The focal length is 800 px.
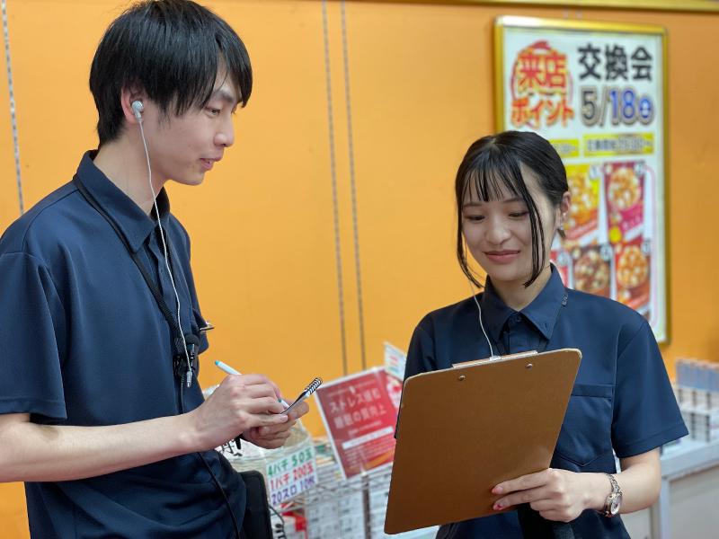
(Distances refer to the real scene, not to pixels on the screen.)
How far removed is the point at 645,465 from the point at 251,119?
1.52 metres

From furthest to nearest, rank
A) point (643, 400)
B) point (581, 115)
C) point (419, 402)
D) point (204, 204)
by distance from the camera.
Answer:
1. point (581, 115)
2. point (204, 204)
3. point (643, 400)
4. point (419, 402)

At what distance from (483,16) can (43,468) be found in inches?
89.7

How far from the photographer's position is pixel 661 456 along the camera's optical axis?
8.66 feet

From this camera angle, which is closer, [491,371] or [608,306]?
[491,371]

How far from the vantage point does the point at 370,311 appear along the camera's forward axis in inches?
106

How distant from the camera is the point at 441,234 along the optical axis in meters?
2.82

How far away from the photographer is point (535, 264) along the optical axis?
1448 millimetres

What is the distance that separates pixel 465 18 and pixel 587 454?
6.01ft

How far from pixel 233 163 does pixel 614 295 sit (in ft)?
5.53

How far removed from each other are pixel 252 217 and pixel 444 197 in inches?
29.2

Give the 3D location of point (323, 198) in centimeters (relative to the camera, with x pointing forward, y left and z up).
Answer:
(254, 12, 23)

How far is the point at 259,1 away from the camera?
2363mm

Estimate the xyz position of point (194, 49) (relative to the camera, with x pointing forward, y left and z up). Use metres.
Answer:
(1.21, 0.25, 0.33)

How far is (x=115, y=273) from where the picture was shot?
46.7 inches

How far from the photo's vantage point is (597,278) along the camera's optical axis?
3164 millimetres

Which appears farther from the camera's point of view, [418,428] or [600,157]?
[600,157]

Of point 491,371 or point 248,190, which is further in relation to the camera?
point 248,190

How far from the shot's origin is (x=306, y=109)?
2.49m

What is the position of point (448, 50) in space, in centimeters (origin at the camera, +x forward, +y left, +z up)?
(277, -31, 76)

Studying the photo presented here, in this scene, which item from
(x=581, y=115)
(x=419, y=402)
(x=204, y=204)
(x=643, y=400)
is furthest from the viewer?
(x=581, y=115)

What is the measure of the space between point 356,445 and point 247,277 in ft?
2.06

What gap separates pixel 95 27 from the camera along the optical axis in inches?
83.8
